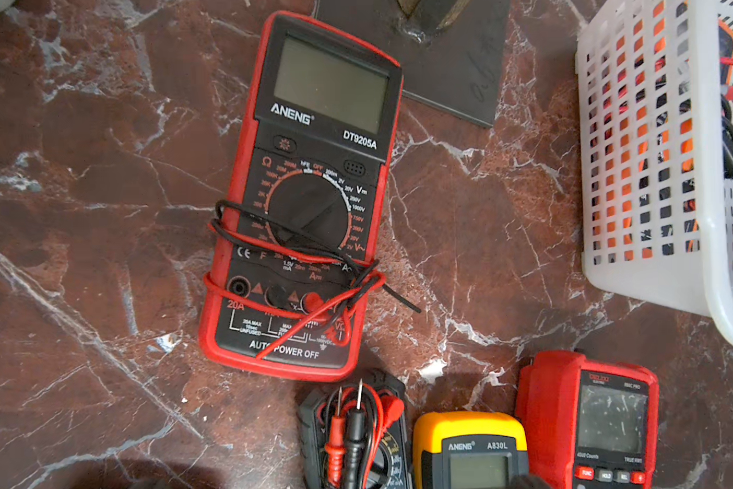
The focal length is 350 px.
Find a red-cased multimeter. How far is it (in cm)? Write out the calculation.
Location: (586, 409)
Opposite edges: (528, 445), (655, 459)
Size in pixels = √((655 − 528)² + (459 − 445)²) = 128 px
Actual size ≈ 8.6 cm
Distance = focal length × actual size / size in pixels = 350 × 8.6 / 128 = 23.5 cm
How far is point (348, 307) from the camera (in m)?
0.177
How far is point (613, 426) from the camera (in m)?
0.230
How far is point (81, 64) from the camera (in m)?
0.192
